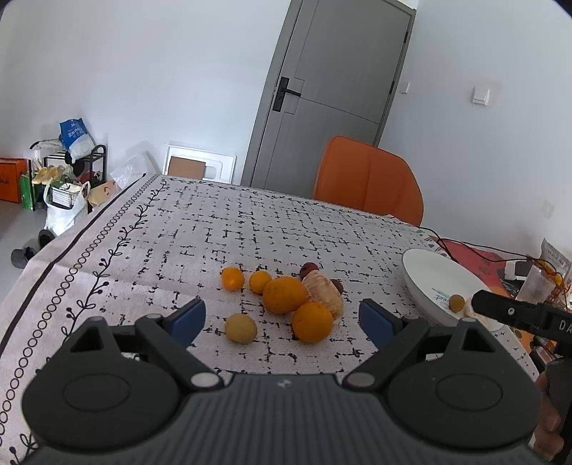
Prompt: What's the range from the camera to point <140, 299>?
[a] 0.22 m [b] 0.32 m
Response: a

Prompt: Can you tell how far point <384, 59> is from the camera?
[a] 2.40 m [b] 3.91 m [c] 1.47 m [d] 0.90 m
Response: c

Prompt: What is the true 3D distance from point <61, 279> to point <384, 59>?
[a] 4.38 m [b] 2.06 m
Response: b

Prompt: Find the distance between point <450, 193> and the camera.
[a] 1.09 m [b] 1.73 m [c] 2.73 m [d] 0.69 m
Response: a

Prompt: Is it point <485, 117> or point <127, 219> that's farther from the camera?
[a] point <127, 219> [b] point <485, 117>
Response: b

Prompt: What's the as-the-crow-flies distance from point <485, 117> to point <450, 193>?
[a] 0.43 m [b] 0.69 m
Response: a

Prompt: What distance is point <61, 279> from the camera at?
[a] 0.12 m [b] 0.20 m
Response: b

